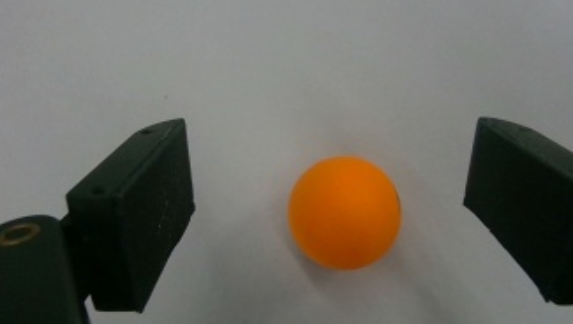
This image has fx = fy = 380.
Out of pixel (374, 196) and pixel (459, 32), which one is the farther away? Use a full sentence. Of pixel (374, 196) and pixel (459, 32), the one sitting further away is pixel (459, 32).
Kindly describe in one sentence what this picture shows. The picture shows an orange ball resting on a plain pale grey surface, with the dark fingers of a gripper visible on either side.
Estimate the distance that separates the small smooth orange ball near (344, 212) and pixel (374, 196). Use a full sentence. The actual distance between the small smooth orange ball near (344, 212) and pixel (374, 196) is close to 1.1 cm.
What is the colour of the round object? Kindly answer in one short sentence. The round object is orange.
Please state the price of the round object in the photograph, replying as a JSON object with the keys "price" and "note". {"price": null, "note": "The price cannot be determined from the photograph."}
How far from the camera would you say the small smooth orange ball near (344, 212) is? Use a full sentence. The picture puts the small smooth orange ball near (344, 212) at a depth of 12.3 cm.
